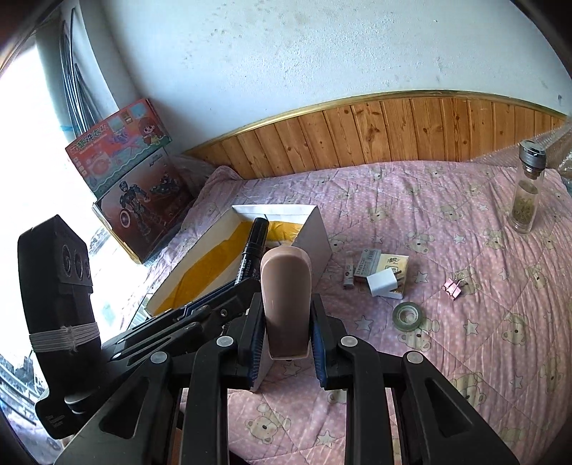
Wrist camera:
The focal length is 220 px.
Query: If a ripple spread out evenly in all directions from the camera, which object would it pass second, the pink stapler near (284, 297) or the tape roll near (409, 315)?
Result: The tape roll
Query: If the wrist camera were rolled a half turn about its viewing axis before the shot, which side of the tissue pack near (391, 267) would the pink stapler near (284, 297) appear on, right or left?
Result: Right
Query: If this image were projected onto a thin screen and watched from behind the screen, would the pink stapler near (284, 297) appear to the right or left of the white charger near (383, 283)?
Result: Right
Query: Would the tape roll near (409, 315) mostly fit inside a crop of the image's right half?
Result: Yes
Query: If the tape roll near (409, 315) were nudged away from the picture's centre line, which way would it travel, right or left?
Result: Right
